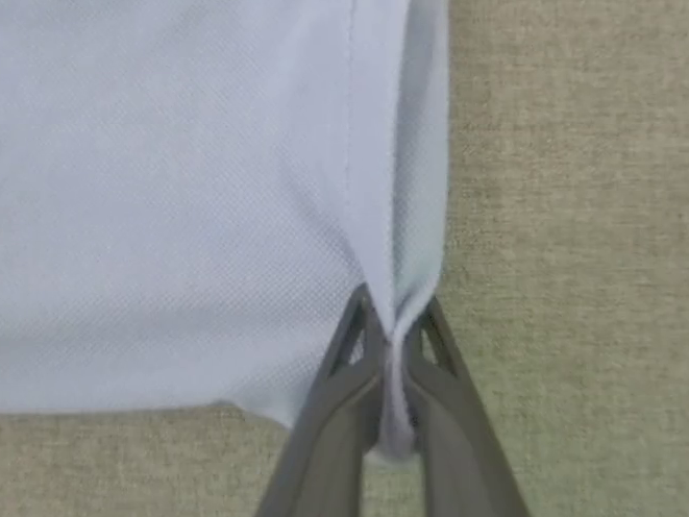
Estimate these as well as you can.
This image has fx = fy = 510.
The estimated depth of pixel <555, 435> from the camera is 0.118 m.
A straight line from pixel <287, 367> to pixel <555, 435> would be 0.066 m long.
In camera coordinates, pixel <63, 393> has a depth of 0.125 m.
